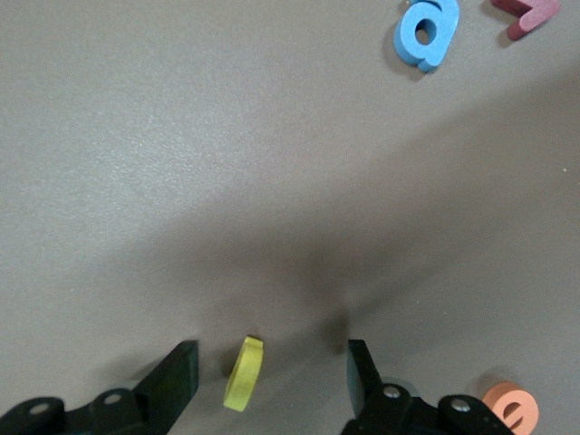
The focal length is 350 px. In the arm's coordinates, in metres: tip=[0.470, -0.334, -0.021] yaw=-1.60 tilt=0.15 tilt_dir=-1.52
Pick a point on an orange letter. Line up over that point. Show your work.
Orange letter: pixel (511, 410)
Where the gripper would land: (270, 354)
Gap right in the image ≈ 0.116 m
Gap up in the image ≈ -0.033 m
Image right, in the arm's axes = (cos(yaw), sin(yaw)) = (cos(-1.60), sin(-1.60)) = (-0.029, -1.000)
Image up, in the arm's axes = (-sin(yaw), cos(yaw)) = (1.000, -0.029)
Move = gap right * image right + gap up * image up = 0.116 * (-0.029, -1.000) + (-0.033) * (1.000, -0.029) = (-0.036, -0.115) m
Goal = tip + move = (0.470, -0.334) + (-0.036, -0.115) = (0.434, -0.449) m
Length of the move = sqrt((-0.036)^2 + (-0.115)^2) = 0.121 m
Lined up before the move (within 0.02 m)? 0.121 >= 0.02, so no
